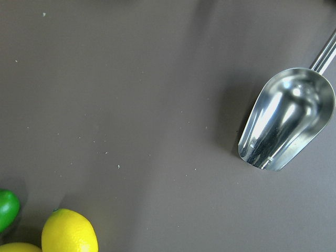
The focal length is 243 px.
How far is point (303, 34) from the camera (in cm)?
36.6
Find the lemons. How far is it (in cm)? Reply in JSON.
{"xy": [69, 231], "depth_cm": 31.0}
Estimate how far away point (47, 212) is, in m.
0.362
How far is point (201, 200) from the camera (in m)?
0.360
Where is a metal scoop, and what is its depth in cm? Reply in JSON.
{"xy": [286, 121], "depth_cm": 34.3}
